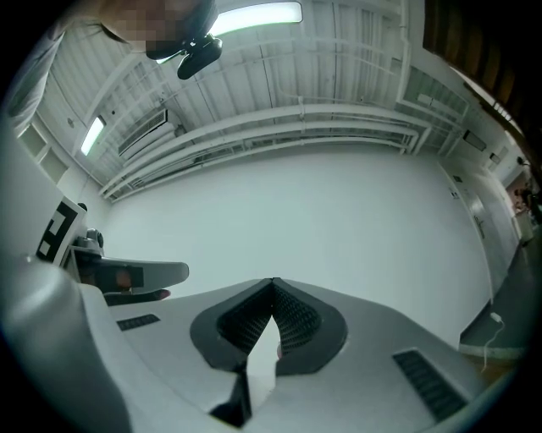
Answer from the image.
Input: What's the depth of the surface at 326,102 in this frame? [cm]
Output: roughly 110.7 centimetres
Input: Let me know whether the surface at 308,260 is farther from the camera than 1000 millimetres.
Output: no
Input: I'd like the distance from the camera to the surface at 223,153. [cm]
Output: roughly 158.4 centimetres
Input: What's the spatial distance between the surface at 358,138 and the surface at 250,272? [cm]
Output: roughly 172.9 centimetres
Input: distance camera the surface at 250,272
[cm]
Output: roughly 81.6 centimetres
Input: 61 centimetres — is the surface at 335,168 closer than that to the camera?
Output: no
